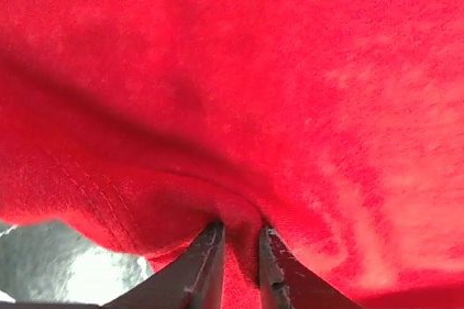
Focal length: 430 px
> Moving forward 0.05 m along where it's aimed, does the hand stay short of the red cloth at (366, 83)? Return a boolean.
false
> Within 0.031 m, is the end effector aimed at the red cloth at (366, 83)? Return a boolean.
false
